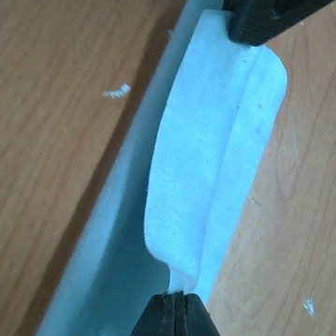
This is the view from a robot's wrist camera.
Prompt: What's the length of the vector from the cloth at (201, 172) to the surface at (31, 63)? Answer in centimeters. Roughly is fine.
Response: 7 cm.

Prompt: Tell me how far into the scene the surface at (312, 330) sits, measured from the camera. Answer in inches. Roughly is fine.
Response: 6 in.

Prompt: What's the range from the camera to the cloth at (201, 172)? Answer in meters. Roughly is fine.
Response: 0.13 m.

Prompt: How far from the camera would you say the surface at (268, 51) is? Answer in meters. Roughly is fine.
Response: 0.16 m.

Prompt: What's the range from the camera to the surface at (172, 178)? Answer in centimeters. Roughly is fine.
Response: 12 cm.

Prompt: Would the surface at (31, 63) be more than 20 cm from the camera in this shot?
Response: No.

